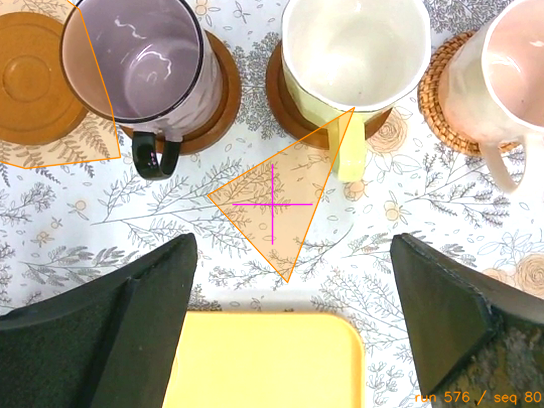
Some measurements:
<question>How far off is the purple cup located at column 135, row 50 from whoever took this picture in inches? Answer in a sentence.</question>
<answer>The depth is 12.0 in.</answer>
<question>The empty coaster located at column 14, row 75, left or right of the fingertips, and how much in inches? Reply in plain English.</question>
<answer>For the empty coaster located at column 14, row 75: 9.3 in to the left.</answer>
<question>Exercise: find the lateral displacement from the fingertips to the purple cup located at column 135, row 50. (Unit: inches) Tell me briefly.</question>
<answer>About 4.9 in to the left, I think.</answer>
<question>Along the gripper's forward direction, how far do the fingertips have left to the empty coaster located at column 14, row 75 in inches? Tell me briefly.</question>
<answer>Looks like 8.0 in.</answer>
